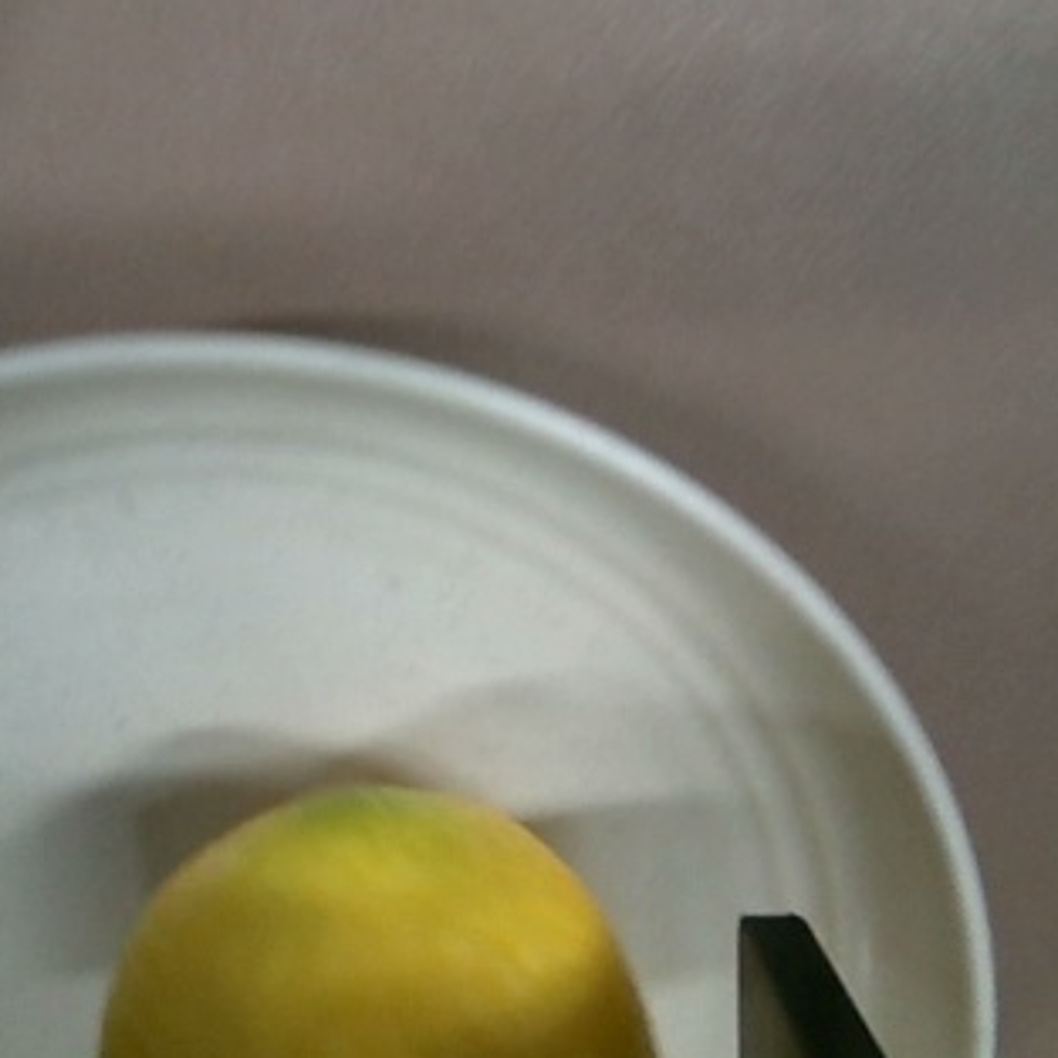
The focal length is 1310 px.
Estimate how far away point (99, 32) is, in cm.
15.1
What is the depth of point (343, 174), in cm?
15.7
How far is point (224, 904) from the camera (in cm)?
13.6
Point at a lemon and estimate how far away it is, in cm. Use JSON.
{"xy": [380, 1046], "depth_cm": 12.7}
